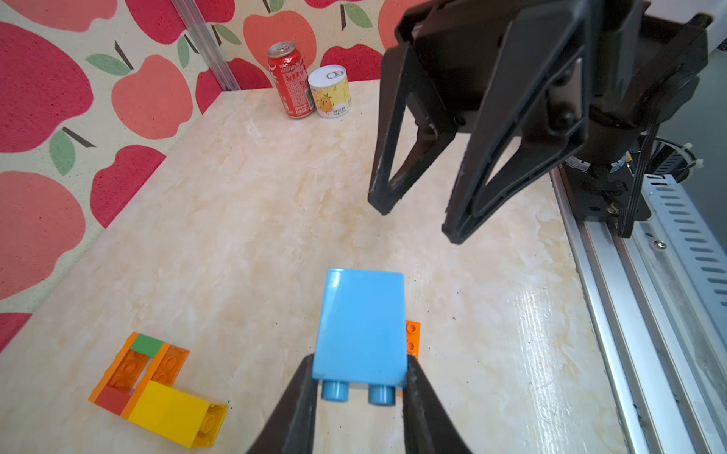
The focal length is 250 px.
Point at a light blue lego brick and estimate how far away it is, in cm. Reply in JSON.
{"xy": [362, 331], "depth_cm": 8.5}
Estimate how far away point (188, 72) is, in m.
0.631
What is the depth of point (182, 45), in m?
0.616
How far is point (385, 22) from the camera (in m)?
0.545
